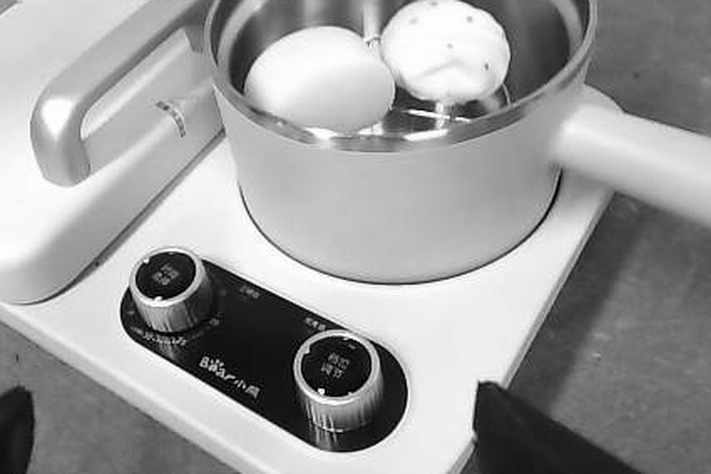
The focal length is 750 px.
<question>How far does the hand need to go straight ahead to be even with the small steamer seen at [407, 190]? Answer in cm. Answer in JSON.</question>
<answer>{"estimate_cm": 16.1}</answer>
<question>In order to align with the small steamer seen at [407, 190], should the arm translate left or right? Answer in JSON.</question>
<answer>{"estimate": "right"}</answer>
